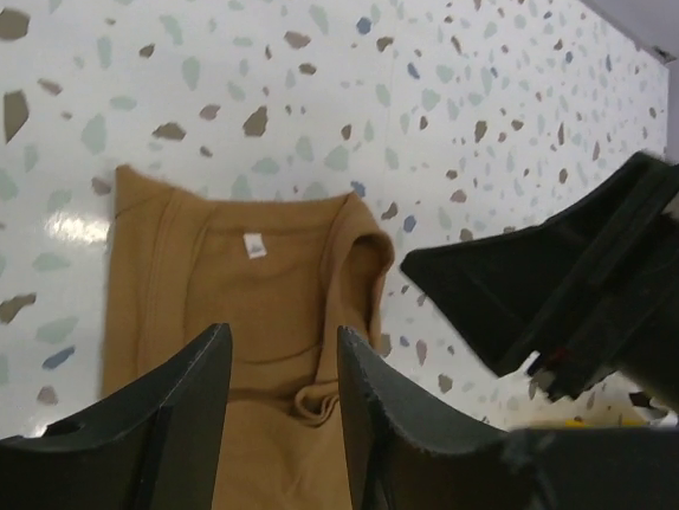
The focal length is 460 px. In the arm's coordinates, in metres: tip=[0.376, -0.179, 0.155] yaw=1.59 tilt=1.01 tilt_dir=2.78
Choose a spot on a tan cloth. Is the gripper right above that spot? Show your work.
Tan cloth: at (183, 277)
Spot straight below the gripper: (175, 314)
Offset right in the picture ≈ 0.004 m
Offset up in the picture ≈ 0.021 m
Picture right, in the arm's axes = (cos(yaw), sin(yaw)) = (cos(1.59), sin(1.59)) = (-0.019, 1.000)
Picture up, in the arm's axes = (-sin(yaw), cos(yaw)) = (-1.000, -0.019)
Move = offset right × picture right + offset up × picture up = 0.004 × (-0.019, 1.000) + 0.021 × (-1.000, -0.019) = (-0.021, 0.004) m
Goal = tip + move = (0.376, -0.179) + (-0.021, 0.004) = (0.355, -0.175) m
Length of the move = √((-0.021)² + 0.004²) = 0.021 m
Lined up (within 0.02 m)? 0.021 ≥ 0.02, so no
